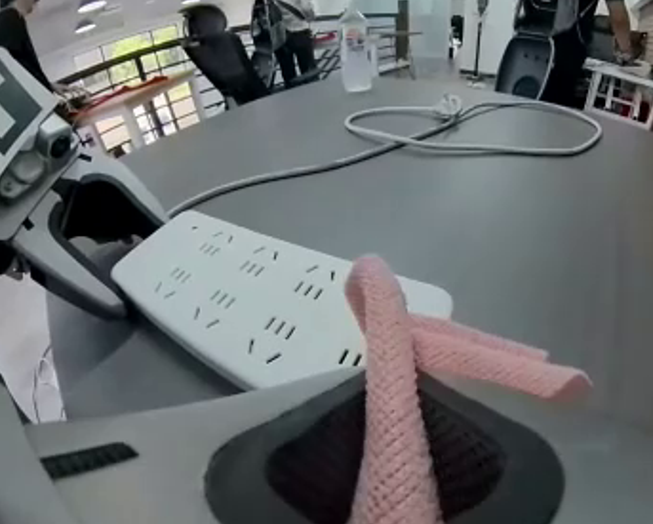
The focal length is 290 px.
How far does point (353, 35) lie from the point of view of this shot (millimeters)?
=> about 494 mm
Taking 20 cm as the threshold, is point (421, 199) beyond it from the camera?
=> yes
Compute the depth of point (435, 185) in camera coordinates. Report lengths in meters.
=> about 0.263 m
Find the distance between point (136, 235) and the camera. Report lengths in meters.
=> about 0.253 m
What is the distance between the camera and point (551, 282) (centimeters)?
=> about 15.7 cm
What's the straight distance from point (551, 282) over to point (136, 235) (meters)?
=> about 0.343 m
